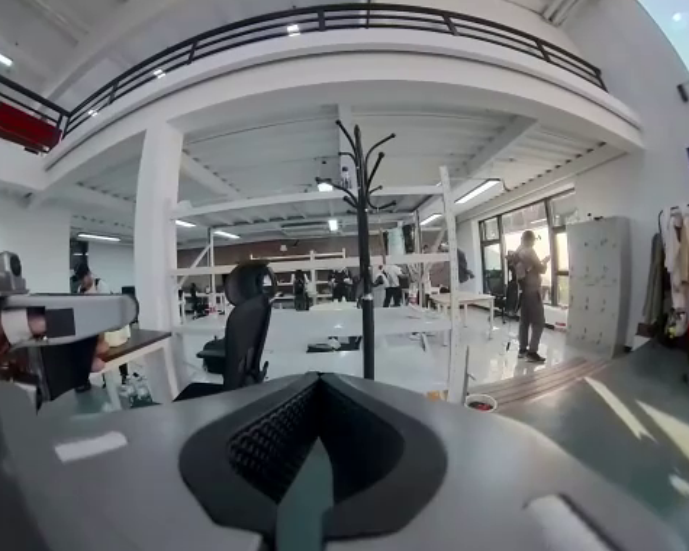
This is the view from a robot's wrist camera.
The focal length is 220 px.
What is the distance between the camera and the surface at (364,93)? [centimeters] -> 126.7 centimeters.
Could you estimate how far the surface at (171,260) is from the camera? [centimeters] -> 134.4 centimeters.
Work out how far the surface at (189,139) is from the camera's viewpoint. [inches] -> 69.7 inches.
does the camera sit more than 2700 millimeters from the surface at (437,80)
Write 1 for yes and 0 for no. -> 0
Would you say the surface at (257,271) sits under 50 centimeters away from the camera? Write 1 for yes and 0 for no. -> 0
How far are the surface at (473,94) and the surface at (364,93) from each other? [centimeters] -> 82.0 centimeters.
